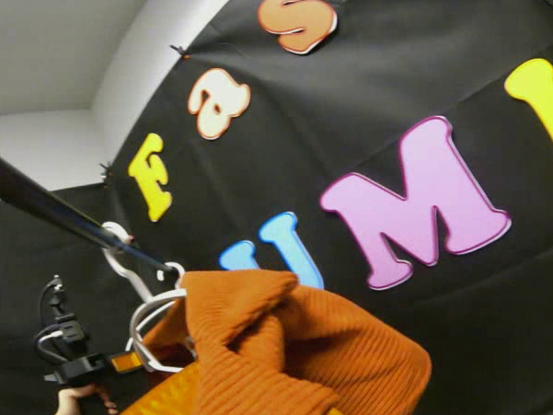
Question: does the camera sit more than 40 cm from pixel (8,247)
A: Yes
B: No
Answer: A

Question: how far between pixel (67,28) and pixel (450,273)
A: 921.4 cm
B: 466.9 cm
C: 236.6 cm
Answer: C

Question: Is it pixel (33,126) or pixel (67,28) that's closer to the camera?
A: pixel (33,126)
B: pixel (67,28)
Answer: B

Question: How far from pixel (473,201) is pixel (294,96)?
A: 48.8 cm
B: 18.5 cm
C: 30.0 cm
Answer: A

